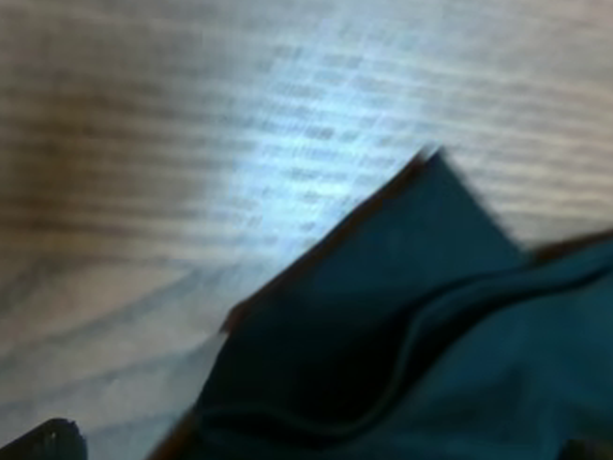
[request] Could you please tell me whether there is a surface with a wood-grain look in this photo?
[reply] Yes, there is.
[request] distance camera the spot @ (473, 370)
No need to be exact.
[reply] 157 mm
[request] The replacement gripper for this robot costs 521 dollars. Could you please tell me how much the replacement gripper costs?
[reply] 521 dollars
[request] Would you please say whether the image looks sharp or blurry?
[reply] It looks blurry.
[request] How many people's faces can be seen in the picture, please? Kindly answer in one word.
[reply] Zero
